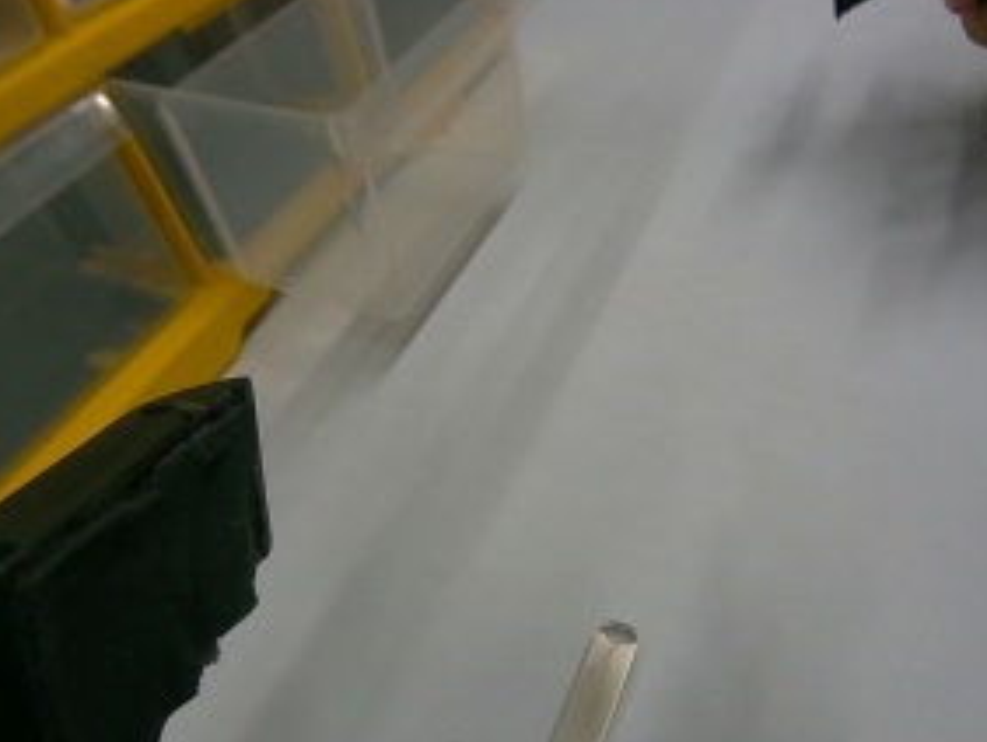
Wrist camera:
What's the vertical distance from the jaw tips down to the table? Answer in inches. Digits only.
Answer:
4.5
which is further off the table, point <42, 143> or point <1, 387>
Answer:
point <42, 143>
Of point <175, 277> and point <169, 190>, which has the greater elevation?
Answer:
point <169, 190>
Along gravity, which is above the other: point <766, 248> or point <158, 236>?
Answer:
point <158, 236>
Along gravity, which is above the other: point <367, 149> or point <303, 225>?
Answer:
point <367, 149>
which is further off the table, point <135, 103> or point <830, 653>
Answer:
point <135, 103>
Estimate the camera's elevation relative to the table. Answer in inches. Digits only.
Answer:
8.1
